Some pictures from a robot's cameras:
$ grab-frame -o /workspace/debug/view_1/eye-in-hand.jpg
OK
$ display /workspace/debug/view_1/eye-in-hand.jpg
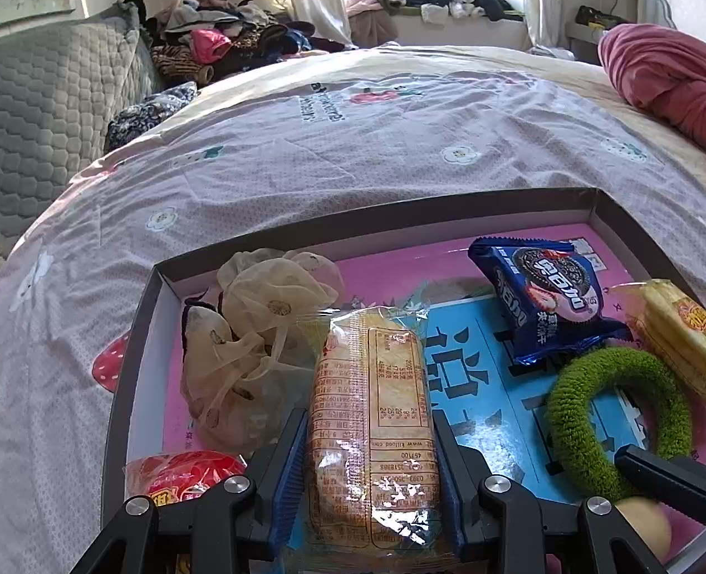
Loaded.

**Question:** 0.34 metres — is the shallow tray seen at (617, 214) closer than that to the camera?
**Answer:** Yes.

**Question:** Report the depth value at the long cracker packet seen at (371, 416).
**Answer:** 0.098 metres.

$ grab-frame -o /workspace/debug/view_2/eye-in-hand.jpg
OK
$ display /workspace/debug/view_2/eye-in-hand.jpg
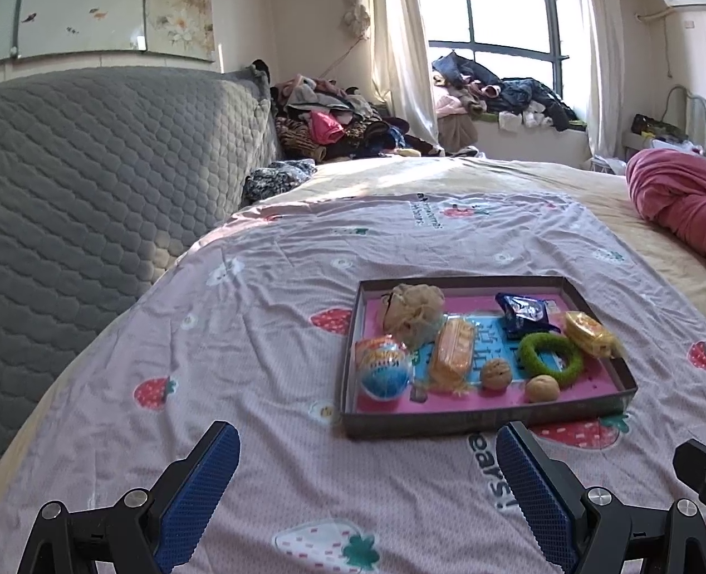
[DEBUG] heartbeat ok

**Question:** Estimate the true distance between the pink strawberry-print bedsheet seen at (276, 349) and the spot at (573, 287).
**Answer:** 0.411 metres.

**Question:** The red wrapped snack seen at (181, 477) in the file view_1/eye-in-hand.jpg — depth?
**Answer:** 0.098 metres.

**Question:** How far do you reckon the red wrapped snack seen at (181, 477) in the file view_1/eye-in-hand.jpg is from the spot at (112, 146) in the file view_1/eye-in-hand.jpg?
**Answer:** 1.025 metres.

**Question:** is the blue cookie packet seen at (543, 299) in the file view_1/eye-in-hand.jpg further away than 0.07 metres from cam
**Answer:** Yes.

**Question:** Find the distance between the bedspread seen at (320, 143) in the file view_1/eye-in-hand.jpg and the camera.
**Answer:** 0.329 metres.

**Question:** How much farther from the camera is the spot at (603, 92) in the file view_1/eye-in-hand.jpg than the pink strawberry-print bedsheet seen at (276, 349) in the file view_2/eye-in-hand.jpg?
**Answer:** 0.155 metres.

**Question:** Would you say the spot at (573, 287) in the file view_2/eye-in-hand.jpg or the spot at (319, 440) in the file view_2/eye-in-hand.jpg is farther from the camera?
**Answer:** The spot at (573, 287) in the file view_2/eye-in-hand.jpg.

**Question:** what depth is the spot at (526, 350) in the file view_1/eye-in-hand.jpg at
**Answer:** 0.136 metres.

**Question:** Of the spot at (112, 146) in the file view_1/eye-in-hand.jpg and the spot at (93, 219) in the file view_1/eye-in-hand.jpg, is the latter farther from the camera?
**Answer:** No.

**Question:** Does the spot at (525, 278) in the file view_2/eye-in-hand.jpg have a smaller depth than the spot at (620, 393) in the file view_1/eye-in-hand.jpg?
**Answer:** No.

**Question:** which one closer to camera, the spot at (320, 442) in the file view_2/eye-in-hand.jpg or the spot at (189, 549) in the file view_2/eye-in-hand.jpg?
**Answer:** The spot at (189, 549) in the file view_2/eye-in-hand.jpg.

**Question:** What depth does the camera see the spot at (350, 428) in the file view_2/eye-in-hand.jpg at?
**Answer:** 0.292 metres.

